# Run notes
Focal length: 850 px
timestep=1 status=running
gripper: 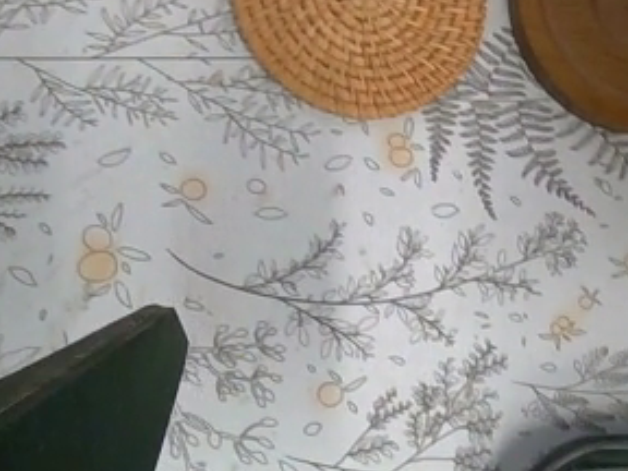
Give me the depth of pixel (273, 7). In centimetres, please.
32.1
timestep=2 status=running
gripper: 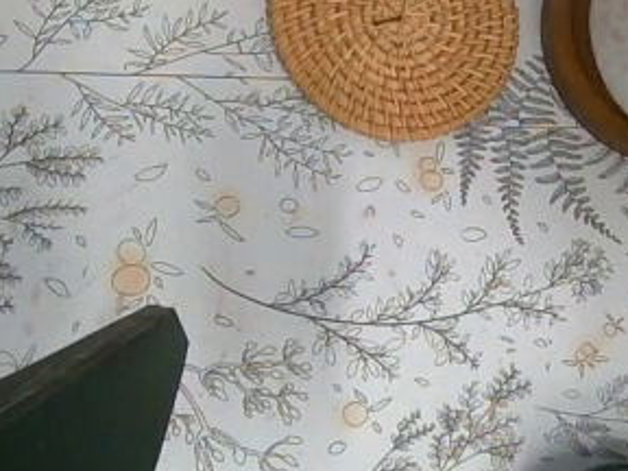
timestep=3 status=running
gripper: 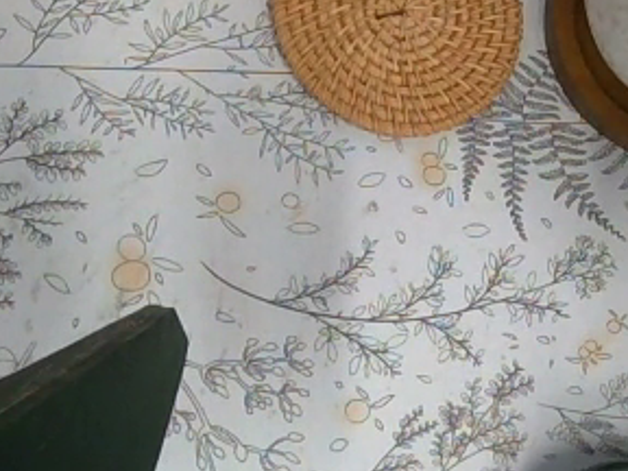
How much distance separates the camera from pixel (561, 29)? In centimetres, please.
33.0
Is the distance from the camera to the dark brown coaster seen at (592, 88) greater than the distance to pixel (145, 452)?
Yes.
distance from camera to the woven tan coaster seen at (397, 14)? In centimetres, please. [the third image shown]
32.6
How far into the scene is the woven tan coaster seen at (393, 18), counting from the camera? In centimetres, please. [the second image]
33.0
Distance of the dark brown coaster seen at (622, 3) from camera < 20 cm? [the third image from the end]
No.
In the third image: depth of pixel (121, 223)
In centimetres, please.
31.2
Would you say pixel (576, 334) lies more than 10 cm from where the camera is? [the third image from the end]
Yes.
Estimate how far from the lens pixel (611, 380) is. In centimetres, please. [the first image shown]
32.7
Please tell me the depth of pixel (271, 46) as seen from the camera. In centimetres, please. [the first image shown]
32.0
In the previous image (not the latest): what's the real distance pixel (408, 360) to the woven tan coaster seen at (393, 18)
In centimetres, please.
13.2
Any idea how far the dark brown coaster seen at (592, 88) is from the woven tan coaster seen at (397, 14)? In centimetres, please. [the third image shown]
8.3
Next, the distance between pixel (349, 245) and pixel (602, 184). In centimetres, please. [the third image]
10.7
